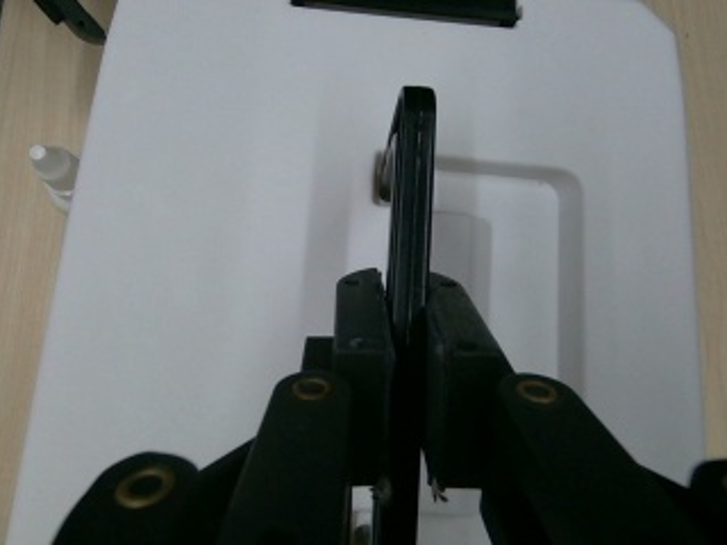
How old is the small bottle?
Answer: can't tell from the photo
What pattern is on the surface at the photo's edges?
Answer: light wood grain
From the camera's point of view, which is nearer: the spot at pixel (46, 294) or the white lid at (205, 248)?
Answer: Depth-wise, of the spot at pixel (46, 294) and the white lid at (205, 248), the nearer is the white lid at (205, 248).
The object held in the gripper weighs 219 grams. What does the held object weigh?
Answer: 219 grams
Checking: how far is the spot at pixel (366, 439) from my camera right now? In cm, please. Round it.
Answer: The spot at pixel (366, 439) lies at roughly 7 cm from the camera.
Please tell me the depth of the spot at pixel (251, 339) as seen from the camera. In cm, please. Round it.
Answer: The distance between the lens and the spot at pixel (251, 339) is 13 cm.
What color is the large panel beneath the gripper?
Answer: white
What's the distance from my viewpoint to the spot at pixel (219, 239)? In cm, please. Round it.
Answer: The depth of the spot at pixel (219, 239) is 14 cm.
